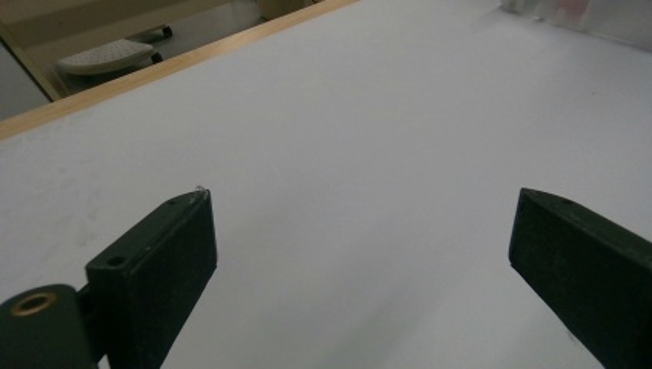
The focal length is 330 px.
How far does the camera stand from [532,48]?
35.4 cm

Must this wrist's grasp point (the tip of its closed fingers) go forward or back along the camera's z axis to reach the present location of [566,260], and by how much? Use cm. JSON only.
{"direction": "back", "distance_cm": 3.6}

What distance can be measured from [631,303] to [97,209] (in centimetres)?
29.0

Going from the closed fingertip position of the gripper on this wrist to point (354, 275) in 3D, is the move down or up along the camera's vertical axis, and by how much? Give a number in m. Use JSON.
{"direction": "down", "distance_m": 0.047}

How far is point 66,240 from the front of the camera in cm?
22.7

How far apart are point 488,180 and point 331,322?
0.481 feet

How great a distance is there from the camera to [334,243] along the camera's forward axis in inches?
8.24

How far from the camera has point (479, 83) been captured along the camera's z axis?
31.6 centimetres

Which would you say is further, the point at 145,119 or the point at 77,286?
the point at 145,119

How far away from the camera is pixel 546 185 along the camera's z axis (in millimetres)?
226

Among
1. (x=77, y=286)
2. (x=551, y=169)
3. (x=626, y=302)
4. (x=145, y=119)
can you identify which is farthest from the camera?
(x=145, y=119)

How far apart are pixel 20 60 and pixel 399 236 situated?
136.2cm

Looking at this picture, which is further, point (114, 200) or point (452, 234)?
point (114, 200)

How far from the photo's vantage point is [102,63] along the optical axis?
4.936ft

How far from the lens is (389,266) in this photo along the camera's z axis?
0.20m

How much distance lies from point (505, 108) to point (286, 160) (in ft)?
0.64

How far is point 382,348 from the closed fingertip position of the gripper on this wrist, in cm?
9.5

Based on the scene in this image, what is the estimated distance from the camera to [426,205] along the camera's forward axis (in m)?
0.22

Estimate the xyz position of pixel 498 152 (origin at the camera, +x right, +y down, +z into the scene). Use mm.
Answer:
(132, -23, 252)

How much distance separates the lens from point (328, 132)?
0.28 meters

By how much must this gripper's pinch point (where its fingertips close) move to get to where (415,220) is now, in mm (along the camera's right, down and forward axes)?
(48, 17, 104)

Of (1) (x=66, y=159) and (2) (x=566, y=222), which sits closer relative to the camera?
(2) (x=566, y=222)

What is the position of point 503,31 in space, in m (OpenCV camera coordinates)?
(0.208, -0.177, 0.385)

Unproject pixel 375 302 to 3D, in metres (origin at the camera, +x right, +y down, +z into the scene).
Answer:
(0.028, 0.065, 0.182)

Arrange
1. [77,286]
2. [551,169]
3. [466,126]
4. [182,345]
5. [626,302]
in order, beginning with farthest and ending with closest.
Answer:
[466,126], [551,169], [77,286], [182,345], [626,302]

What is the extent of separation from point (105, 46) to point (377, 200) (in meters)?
1.87

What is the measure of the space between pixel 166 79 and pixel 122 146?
113 mm
